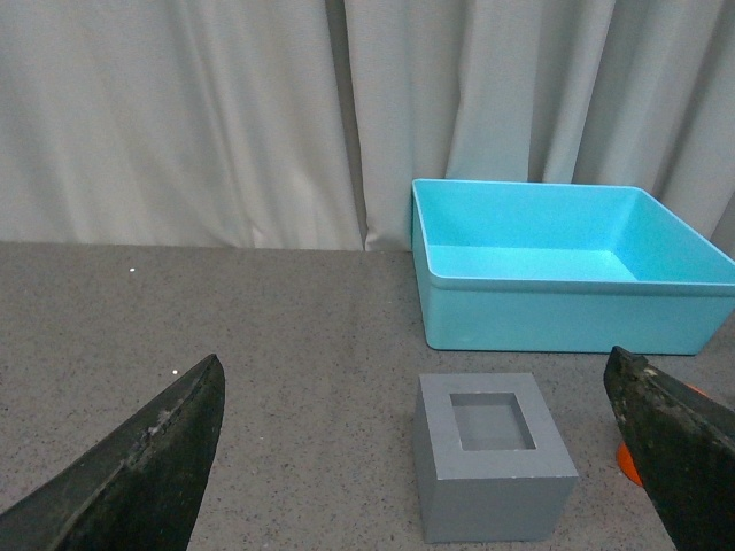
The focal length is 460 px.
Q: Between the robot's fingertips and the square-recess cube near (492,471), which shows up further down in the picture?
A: The square-recess cube near (492,471) is further down in the picture.
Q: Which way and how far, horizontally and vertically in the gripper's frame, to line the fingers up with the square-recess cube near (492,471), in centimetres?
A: You'd move 6.8cm right and 17.6cm down.
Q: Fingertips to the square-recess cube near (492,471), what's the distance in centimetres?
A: Looks like 21.7cm.
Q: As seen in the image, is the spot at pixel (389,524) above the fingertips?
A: No.
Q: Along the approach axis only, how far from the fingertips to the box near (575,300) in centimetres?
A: Approximately 29.1cm.
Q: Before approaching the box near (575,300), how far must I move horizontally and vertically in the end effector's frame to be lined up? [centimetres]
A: It's 19.1cm right and 16.7cm down.
